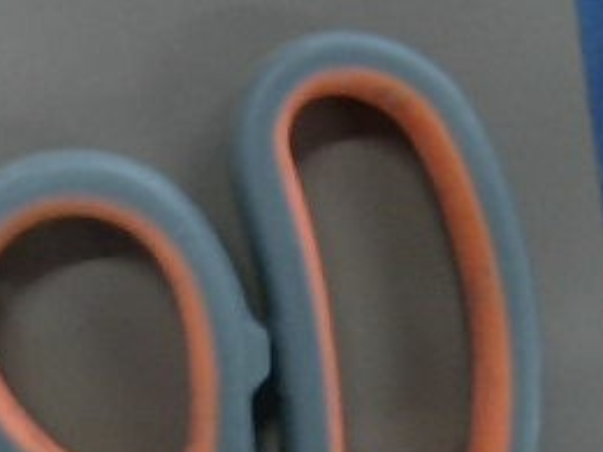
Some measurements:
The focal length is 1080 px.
**Give me the depth of the surface at (277, 54). Reply in plain English.**
Estimated at 5.7 inches.

**Does the surface at (175, 369) fall at a range of less than 4.1 inches from the camera? True or false?**
false

**distance from camera to the surface at (529, 154)? Reply in plain English.**
Its depth is about 6.1 inches.

**camera to the surface at (112, 214) distance pls
Reply in plain English.**
5.4 inches or so.

**Distance of the surface at (388, 256) from the lens? Reply in plain English.**
5.9 inches.

**Let me check the distance from the surface at (175, 369) to the surface at (358, 207). Reply in plain English.**
Approximately 1.3 inches.

**Depth to the surface at (140, 121), please. Reply in plain English.**
Close to 5.6 inches.

**Estimate the camera's range to the surface at (358, 207). Reply in plain English.**
Roughly 5.9 inches from the viewpoint.

